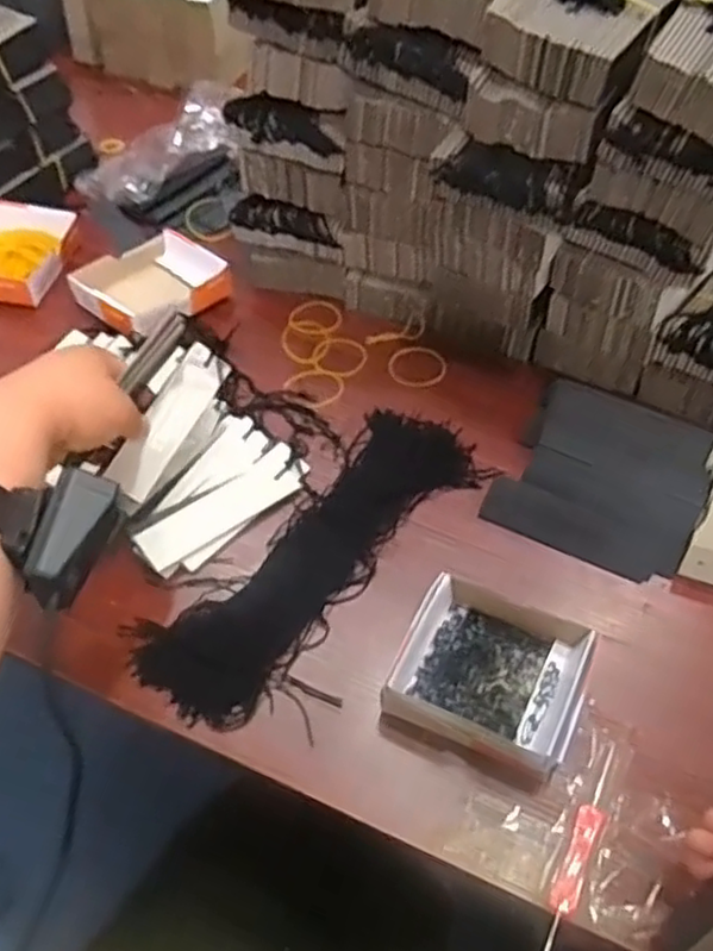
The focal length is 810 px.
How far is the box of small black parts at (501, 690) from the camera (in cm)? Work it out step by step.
Edges: (403, 640), (578, 719)
Actual size: about 12.4 cm
Size in the image = sqrt((578 - 403)^2 + (719 - 640)^2) = 192 px
Depth = focal length * actual size / size in the image = 810 * 12.4 / 192 = 52.3 cm
